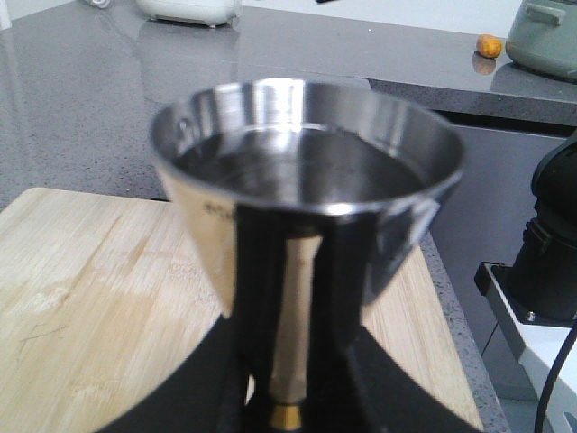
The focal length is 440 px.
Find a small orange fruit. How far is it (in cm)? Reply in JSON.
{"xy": [489, 44], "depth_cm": 97.6}
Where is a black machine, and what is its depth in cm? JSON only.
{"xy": [554, 244], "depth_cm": 38.1}
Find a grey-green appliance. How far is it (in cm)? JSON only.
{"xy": [549, 37], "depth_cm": 83.0}
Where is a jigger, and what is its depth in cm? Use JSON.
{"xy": [306, 181], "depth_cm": 11.3}
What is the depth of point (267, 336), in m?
0.07
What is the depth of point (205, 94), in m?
0.10
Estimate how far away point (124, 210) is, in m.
0.30
